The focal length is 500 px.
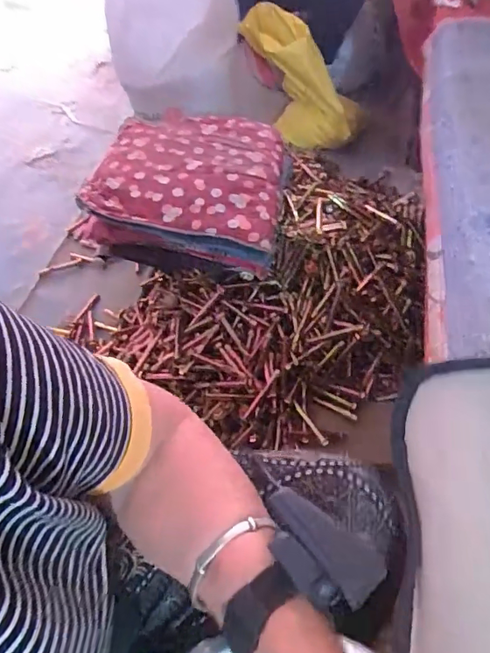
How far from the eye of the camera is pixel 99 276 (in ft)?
4.089

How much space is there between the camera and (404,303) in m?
0.862

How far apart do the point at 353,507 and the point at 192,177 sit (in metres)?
0.624

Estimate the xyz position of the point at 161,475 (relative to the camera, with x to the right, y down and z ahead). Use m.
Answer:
(-0.056, 0.100, 0.339)

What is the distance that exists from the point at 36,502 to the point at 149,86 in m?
1.698

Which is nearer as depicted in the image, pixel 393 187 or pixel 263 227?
pixel 263 227

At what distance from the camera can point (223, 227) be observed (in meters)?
0.776

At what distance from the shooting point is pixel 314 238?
0.863 metres

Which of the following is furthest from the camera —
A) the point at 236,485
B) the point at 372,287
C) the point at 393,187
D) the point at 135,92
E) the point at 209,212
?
the point at 135,92

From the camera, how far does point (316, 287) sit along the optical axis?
87.0 centimetres

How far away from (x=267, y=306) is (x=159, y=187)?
276mm

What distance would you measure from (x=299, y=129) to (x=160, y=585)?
1.323 meters

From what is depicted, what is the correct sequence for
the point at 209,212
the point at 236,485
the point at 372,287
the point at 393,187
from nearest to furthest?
the point at 236,485 → the point at 209,212 → the point at 372,287 → the point at 393,187

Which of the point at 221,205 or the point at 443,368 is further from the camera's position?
the point at 221,205

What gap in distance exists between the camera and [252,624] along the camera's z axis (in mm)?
275

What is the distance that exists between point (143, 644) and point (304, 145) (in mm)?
1349

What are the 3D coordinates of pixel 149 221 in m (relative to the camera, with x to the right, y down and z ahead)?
(-0.152, -0.166, 0.784)

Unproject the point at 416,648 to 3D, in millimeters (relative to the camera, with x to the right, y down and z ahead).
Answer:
(109, 205, 324)

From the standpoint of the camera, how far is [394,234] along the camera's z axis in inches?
35.80

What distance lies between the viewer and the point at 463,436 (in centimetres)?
37.8

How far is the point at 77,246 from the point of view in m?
1.228

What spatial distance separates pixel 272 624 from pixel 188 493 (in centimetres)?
9.8

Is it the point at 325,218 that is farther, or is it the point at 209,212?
the point at 325,218
